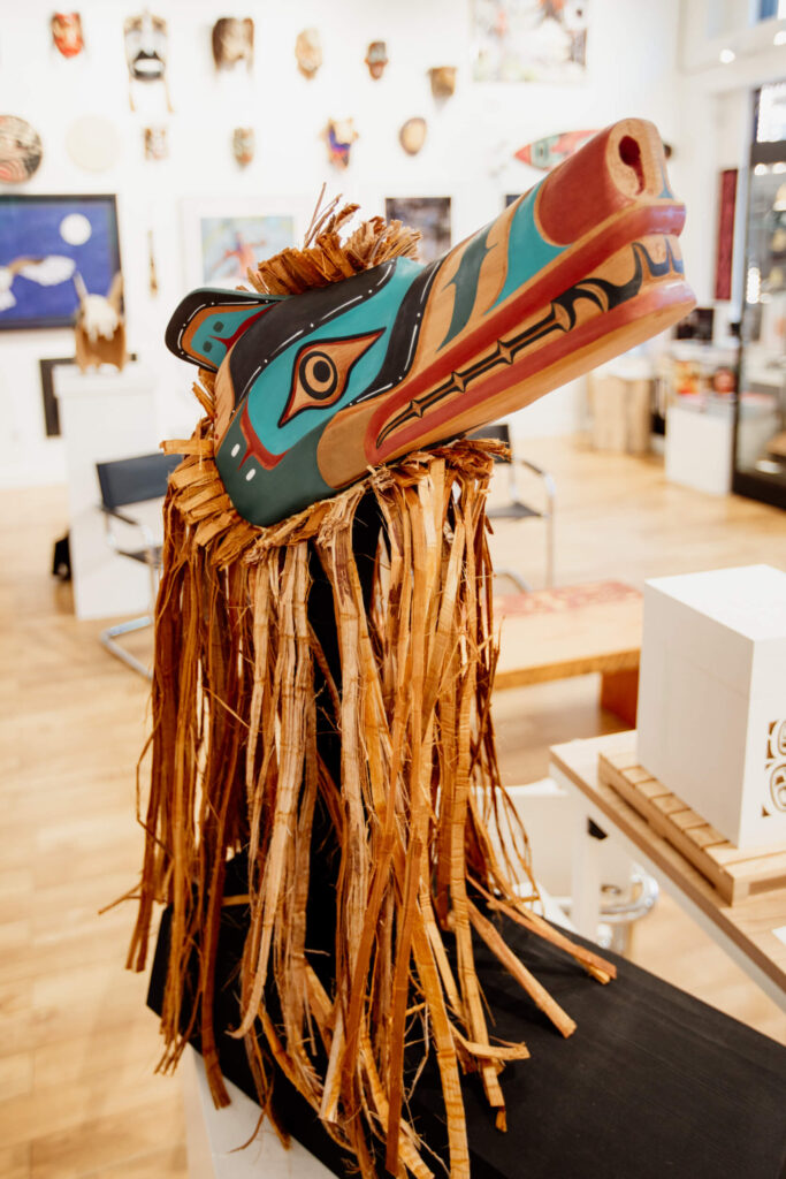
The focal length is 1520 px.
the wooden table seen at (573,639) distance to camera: 4.06 m.
